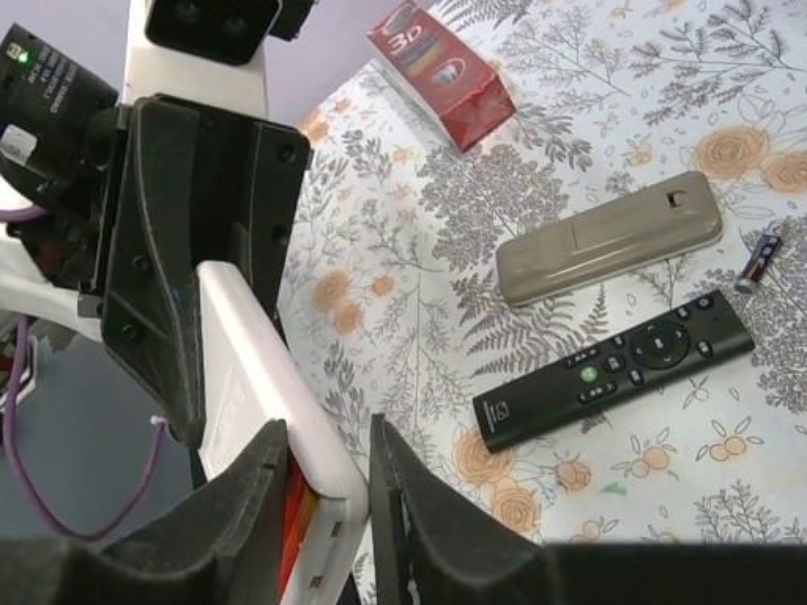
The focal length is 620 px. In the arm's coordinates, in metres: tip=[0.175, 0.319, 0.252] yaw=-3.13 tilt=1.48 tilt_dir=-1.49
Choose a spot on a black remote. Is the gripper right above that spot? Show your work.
Black remote: pixel (702, 333)
Going straight down, the gripper lands at: (330, 434)
Gap right in the image ≈ 0.083 m
Gap up in the image ≈ 0.123 m
Image right, in the arm's axes = (cos(yaw), sin(yaw)) = (cos(-3.13), sin(-3.13)) = (-1.000, -0.012)
Image up, in the arm's axes = (-sin(yaw), cos(yaw)) = (0.012, -1.000)
Move = gap right * image right + gap up * image up = 0.083 * (-1.000, -0.012) + 0.123 * (0.012, -1.000) = (-0.082, -0.124) m
New position = tip + move = (0.175, 0.319) + (-0.082, -0.124) = (0.093, 0.195) m
Length of the move = sqrt((-0.082)^2 + (-0.124)^2) = 0.149 m
Lined up (within 0.02 m)? 0.149 >= 0.02, so no
